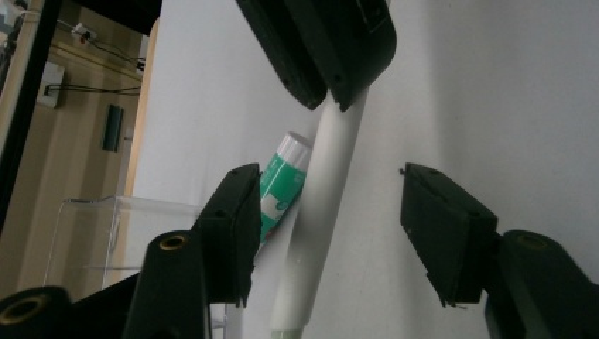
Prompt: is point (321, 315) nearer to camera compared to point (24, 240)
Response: yes

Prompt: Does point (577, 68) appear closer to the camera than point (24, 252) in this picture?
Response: yes

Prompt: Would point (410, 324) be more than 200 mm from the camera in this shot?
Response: no

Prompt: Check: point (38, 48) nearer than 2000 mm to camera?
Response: yes

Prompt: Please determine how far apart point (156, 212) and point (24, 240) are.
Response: 1273 mm

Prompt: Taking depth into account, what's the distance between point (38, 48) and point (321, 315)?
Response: 1309 mm

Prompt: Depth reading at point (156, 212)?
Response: 200 mm

